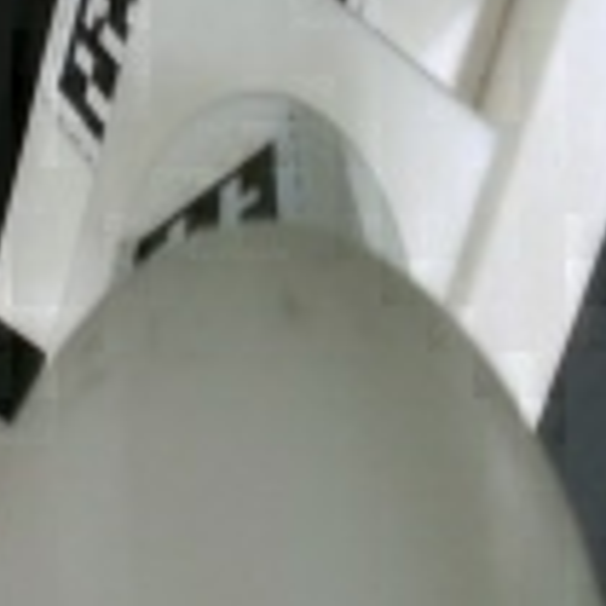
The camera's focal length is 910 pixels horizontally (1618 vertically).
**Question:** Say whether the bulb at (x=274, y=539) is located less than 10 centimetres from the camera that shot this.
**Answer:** Yes

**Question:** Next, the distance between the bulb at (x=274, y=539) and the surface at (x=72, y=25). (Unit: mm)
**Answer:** Approx. 127 millimetres

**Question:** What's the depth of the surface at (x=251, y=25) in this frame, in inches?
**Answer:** Approx. 5.3 inches

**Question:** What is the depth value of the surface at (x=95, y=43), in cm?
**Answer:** Approx. 18.1 centimetres

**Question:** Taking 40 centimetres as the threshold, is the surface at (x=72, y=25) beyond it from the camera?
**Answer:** No

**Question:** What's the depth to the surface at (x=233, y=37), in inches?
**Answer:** Approx. 5.3 inches

